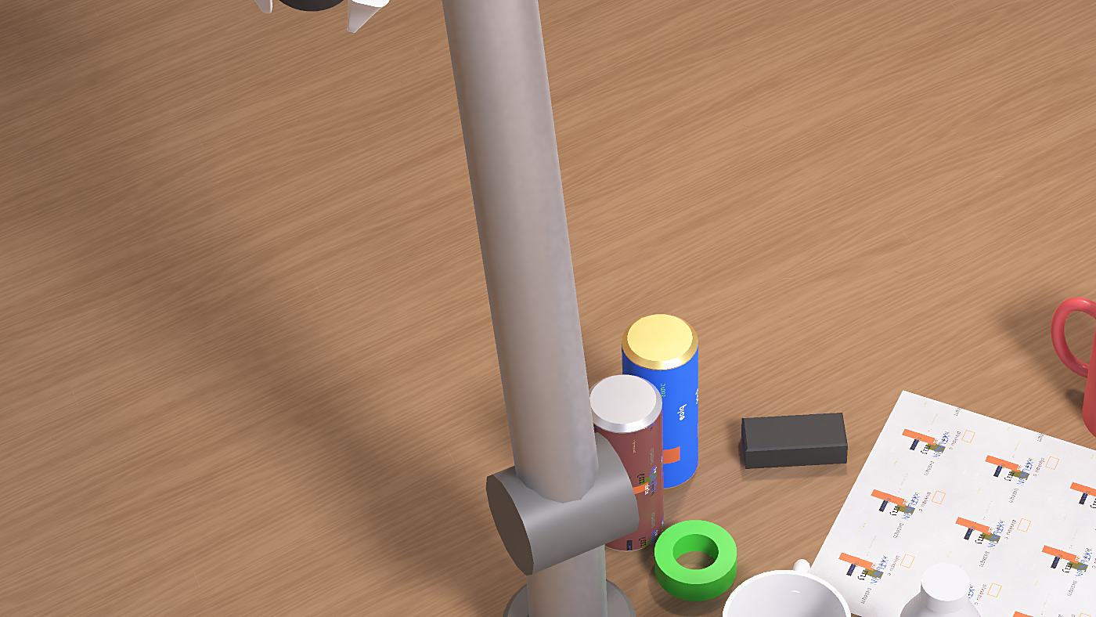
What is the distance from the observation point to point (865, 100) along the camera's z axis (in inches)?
84.65

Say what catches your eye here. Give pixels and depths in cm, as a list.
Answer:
- block (794,440): 186.0 cm
- can (675,380): 177.8 cm

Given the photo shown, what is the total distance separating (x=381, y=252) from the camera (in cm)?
204.6

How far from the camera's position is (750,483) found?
6.110 ft

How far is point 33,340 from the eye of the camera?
1.993 meters

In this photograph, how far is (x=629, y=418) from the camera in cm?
173.1

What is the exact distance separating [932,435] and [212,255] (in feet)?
1.929

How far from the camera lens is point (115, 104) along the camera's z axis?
2.185m

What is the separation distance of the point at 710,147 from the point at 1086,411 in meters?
0.408

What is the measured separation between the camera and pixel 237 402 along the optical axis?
1.938 metres

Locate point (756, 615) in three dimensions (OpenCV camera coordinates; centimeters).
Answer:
(13.7, 20.2, 169.2)

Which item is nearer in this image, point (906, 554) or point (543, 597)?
point (543, 597)

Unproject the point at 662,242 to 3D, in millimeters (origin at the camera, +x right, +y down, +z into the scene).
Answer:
(91, -52, 2041)

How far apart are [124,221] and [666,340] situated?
530 millimetres

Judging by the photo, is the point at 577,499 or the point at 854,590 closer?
the point at 577,499

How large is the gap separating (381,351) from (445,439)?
105 millimetres

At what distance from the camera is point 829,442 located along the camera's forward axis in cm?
185.8

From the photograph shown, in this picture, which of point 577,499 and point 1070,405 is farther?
point 1070,405
